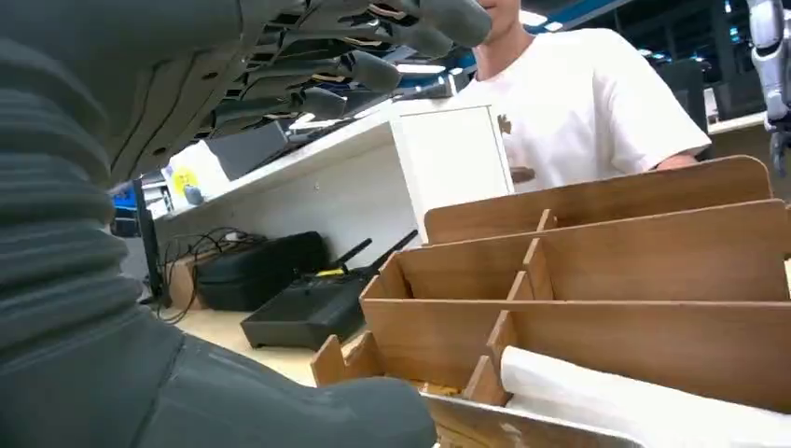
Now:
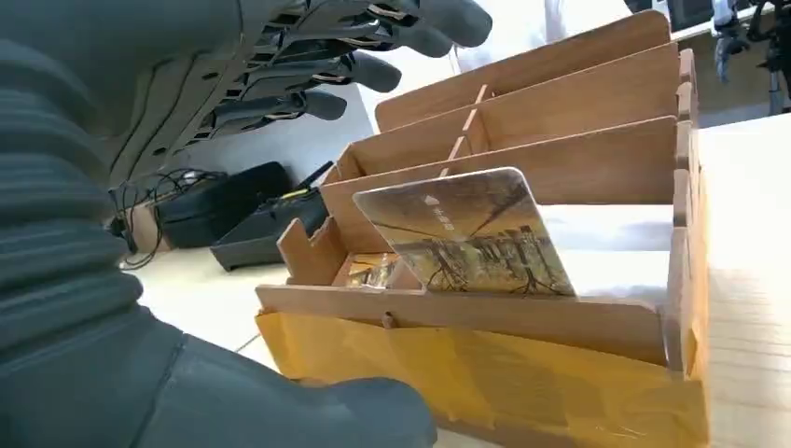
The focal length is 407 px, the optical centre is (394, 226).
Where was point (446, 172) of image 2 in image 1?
[505, 315]
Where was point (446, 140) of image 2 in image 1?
[503, 265]
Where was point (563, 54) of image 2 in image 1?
[642, 189]
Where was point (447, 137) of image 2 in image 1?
[504, 262]
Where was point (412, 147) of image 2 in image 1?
[464, 265]
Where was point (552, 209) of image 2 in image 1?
[636, 390]
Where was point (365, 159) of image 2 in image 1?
[410, 270]
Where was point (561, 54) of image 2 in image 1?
[639, 189]
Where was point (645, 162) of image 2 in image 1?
[759, 352]
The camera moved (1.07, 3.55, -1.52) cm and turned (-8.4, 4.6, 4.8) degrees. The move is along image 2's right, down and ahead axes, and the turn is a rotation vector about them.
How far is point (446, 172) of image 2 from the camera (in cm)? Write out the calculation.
Same point in image 1: (505, 315)
Lens distortion: small
Without the rotation = (505, 315) rotated by (8.4, -4.6, -4.8) degrees = (473, 245)
Parallax in y = 245 - 172 = 73 px
Pixels from centre = 245 - 226 = 19 px
Depth = (focal length × move down - pixels from centre × move ahead) / parallax = (407 × 3.55 - 19 × (-1.52)) / 73 = (1444.85 - (-28.88)) / 73 = 1473.73 / 73 = 20.2 cm
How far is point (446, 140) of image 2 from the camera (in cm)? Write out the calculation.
Same point in image 1: (503, 265)
Lens distortion: small
Without the rotation = (503, 265) rotated by (8.4, -4.6, -4.8) degrees = (469, 197)
Parallax in y = 197 - 140 = 57 px
Pixels from centre = 197 - 226 = -29 px
Depth = (focal length × move down - pixels from centre × move ahead) / parallax = (407 × 3.55 - (-29) × (-1.52)) / 57 = (1444.85 - 44.08) / 57 = 1400.77 / 57 = 24.6 cm
